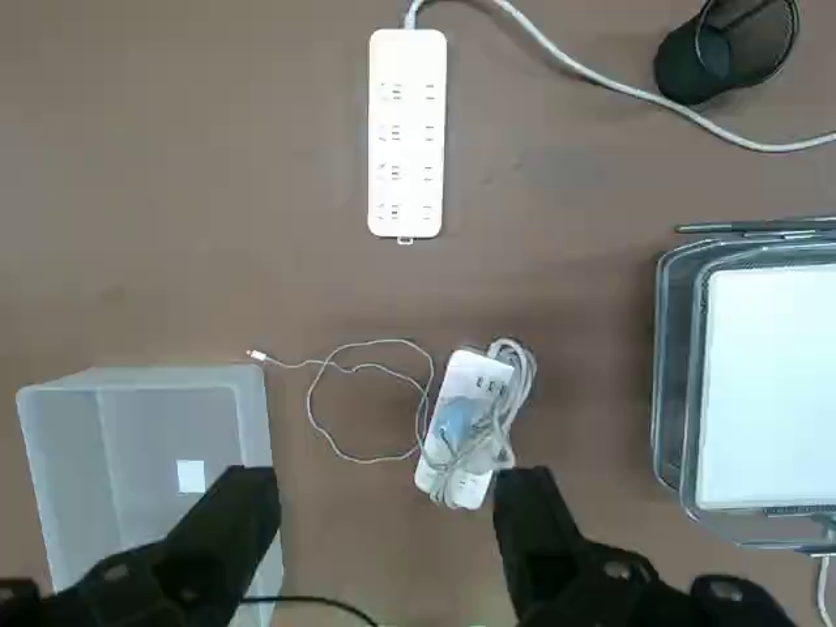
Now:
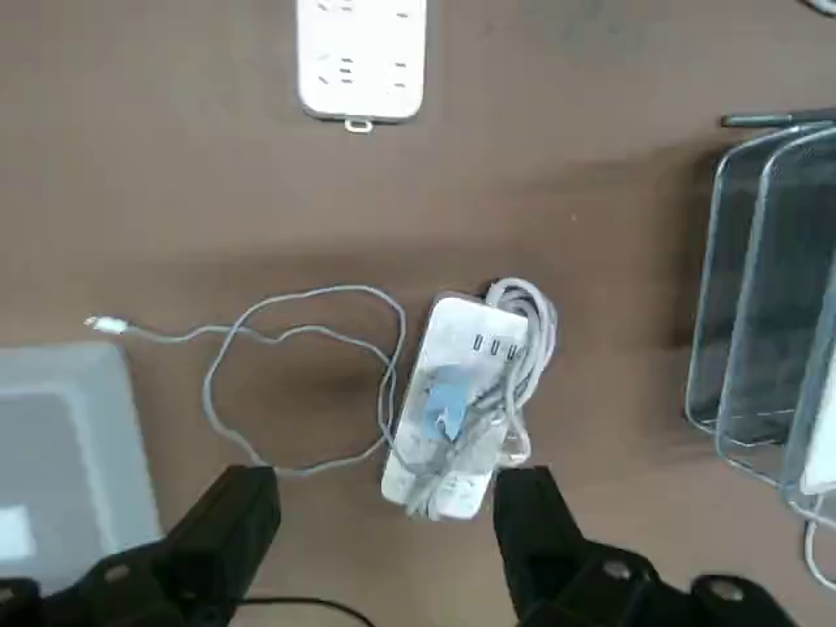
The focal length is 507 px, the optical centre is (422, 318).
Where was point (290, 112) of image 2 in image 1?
[363, 233]
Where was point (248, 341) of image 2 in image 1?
[334, 371]
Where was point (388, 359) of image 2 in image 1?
[423, 390]
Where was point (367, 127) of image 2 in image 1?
[410, 241]
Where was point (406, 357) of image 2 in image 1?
[434, 389]
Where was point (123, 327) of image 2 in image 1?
[264, 357]
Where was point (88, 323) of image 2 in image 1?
[247, 353]
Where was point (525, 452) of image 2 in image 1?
[511, 461]
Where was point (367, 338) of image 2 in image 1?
[408, 374]
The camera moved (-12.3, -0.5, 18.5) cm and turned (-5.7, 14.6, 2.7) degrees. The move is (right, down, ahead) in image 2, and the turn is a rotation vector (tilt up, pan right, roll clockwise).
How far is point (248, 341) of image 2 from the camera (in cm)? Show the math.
In image 1: (334, 371)
Lens distortion: small
Corrected for the turn = (334, 371) rotated by (5.7, -14.6, -2.7) degrees = (194, 330)
Parallax in x = 194 - 248 = -54 px
Pixels from centre = 194 - 422 = -228 px
Depth = (focal length * move right - pixels from centre * move ahead) / parallax = (507 * (-12.3) - (-228) * 18.5) / (-54) = (-6236.1 - (-4218)) / (-54) = -2018.1 / (-54) = 37.4 cm
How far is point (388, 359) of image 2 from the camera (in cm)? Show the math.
In image 1: (423, 390)
Lens distortion: small
Corrected for the turn = (423, 390) rotated by (5.7, -14.6, -2.7) degrees = (294, 343)
Parallax in x = 294 - 388 = -94 px
Pixels from centre = 294 - 422 = -128 px
Depth = (focal length * move right - pixels from centre * move ahead) / parallax = (507 * (-12.3) - (-128) * 18.5) / (-94) = (-6236.1 - (-2368)) / (-94) = -3868.1 / (-94) = 41.1 cm
